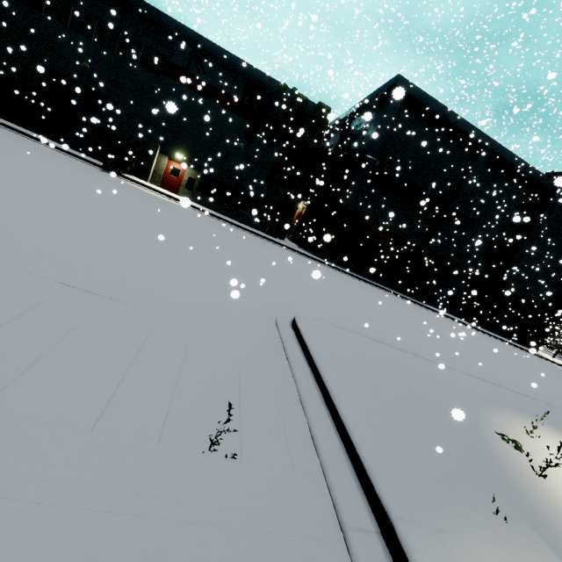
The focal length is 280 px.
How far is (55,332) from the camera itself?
11.0 ft

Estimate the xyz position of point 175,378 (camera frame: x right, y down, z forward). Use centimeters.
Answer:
(-131, 122, 349)

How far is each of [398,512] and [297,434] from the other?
128cm

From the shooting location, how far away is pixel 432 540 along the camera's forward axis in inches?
102

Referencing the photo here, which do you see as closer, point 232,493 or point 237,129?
point 232,493

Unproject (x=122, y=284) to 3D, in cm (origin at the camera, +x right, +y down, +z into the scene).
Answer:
(-294, 6, 522)

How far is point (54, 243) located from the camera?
5555mm

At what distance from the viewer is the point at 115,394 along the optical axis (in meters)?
2.90

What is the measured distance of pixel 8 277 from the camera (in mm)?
3928

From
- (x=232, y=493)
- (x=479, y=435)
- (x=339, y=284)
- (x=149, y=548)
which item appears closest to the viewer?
(x=149, y=548)

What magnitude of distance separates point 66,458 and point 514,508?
5055mm

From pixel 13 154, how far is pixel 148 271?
10857mm

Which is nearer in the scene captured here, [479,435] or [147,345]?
[147,345]

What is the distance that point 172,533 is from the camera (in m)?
2.03

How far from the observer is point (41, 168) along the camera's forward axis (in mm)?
11555

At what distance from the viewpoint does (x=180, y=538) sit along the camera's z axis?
2016 mm

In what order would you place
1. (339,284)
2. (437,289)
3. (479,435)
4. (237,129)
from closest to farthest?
(479,435), (339,284), (237,129), (437,289)

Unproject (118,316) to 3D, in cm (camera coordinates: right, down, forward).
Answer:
(-243, 53, 421)

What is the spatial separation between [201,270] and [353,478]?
6.34 m

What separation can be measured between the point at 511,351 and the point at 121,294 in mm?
30490

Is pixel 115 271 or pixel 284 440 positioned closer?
pixel 284 440

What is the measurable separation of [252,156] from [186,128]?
5.29m

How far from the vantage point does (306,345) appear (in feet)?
18.6
